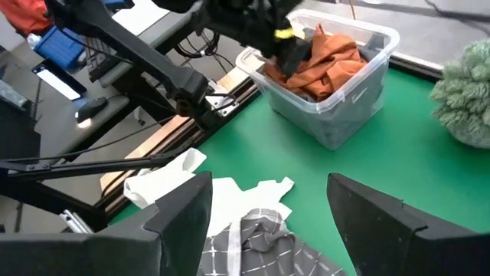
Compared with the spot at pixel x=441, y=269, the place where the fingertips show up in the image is higher.
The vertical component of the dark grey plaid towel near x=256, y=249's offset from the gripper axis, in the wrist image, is 0.249 metres down.
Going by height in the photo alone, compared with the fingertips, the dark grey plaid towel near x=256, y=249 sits lower.
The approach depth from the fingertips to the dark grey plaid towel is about 0.212 metres.
